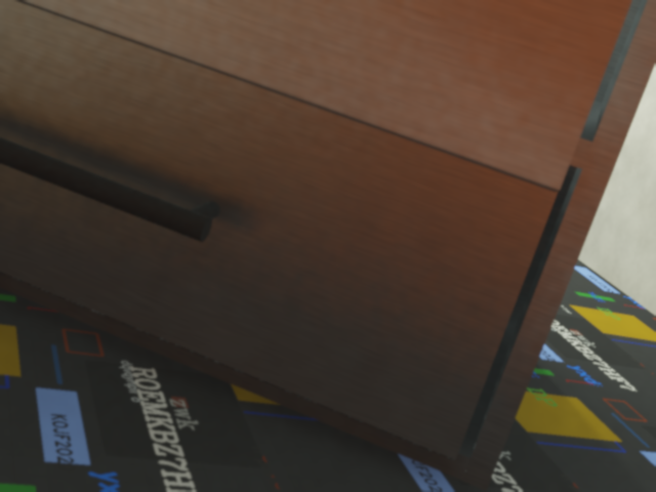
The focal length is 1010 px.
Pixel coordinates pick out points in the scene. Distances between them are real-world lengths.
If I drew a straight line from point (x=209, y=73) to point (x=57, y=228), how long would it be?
4.3 in
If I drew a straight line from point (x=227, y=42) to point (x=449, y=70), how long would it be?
2.6 in
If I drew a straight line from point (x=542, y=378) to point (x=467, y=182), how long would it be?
9.3 in
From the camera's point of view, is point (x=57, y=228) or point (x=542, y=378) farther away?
point (x=542, y=378)
